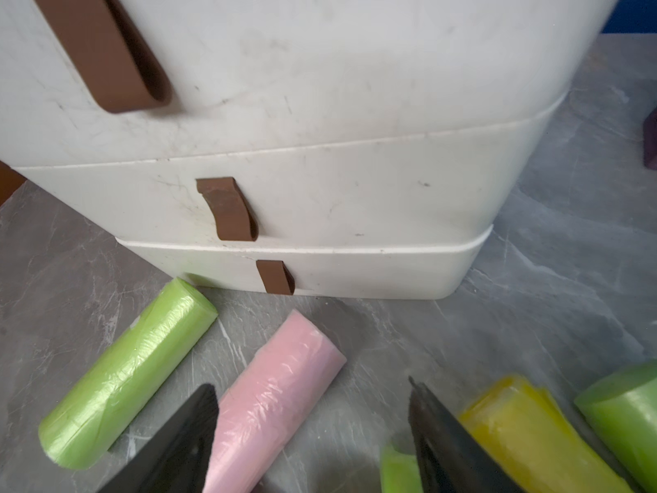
Say which is nearer to the lens: the spot at x=608, y=332 or the spot at x=559, y=418.
The spot at x=559, y=418
Tell me the distance from the viewpoint to the spot at x=121, y=426. In millimetres, please.
199 millimetres
For this image, determine the depth of the spot at x=244, y=454. In millimetres, please.
160 millimetres
Next, the distance between the spot at x=163, y=326 and the spot at x=564, y=439. In millimetres, please.
246 millimetres
I need the actual distance from the spot at x=121, y=426 to the spot at x=608, y=332, not the on-screen one. In millimetres, please.
346 millimetres
